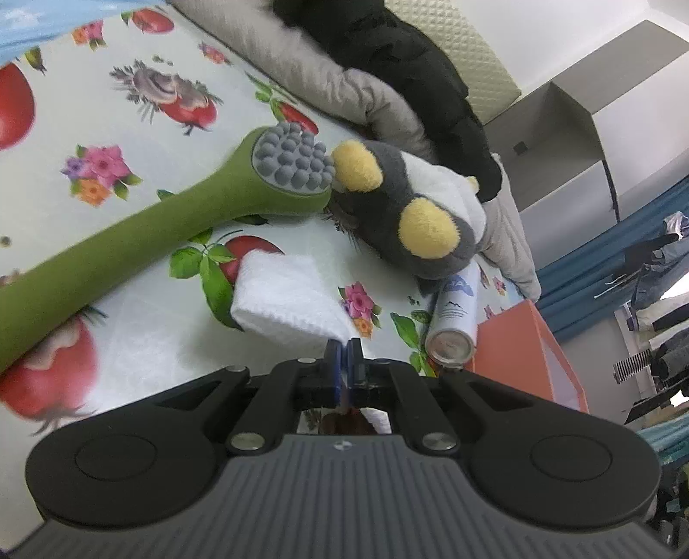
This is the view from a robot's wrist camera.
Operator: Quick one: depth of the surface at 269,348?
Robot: 0.22 m.
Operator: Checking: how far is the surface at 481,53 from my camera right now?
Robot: 1.38 m.
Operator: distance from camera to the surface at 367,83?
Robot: 0.44 m.
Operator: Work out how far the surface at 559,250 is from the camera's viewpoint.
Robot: 2.06 m.
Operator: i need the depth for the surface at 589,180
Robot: 1.54 m.
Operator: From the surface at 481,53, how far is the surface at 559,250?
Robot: 1.53 m.
